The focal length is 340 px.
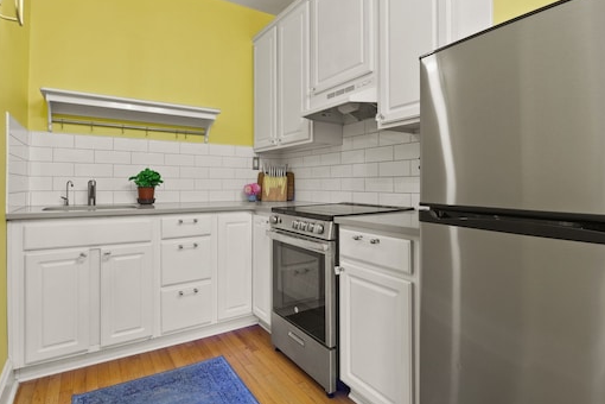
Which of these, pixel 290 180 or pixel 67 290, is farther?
pixel 290 180

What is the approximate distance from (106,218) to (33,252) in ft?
1.29

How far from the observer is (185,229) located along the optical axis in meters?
2.29

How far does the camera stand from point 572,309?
0.77 m

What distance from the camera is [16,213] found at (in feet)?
5.77

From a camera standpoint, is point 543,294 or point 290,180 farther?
point 290,180

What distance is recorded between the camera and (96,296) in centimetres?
201

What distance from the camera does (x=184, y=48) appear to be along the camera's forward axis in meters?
2.85

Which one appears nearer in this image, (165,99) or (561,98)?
(561,98)

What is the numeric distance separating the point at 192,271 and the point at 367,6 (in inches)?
78.5

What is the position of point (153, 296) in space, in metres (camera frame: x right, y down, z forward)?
(-0.97, 0.61, 2.19)

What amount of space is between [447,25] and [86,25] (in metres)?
2.51

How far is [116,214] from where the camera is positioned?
80.6 inches

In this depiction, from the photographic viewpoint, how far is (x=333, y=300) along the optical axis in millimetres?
1757

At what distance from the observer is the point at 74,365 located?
2.00 m

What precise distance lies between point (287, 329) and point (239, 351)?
0.41 m

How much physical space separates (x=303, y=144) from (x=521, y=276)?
1917 millimetres

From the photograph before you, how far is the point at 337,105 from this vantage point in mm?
2019

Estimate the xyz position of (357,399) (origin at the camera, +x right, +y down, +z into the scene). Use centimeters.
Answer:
(27, 98, 174)

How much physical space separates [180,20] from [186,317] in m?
2.41

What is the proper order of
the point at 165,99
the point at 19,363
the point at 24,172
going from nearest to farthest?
the point at 19,363 < the point at 24,172 < the point at 165,99

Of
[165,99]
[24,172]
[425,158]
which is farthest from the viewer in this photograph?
[165,99]

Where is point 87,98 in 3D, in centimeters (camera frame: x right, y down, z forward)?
(-147, -71, 222)
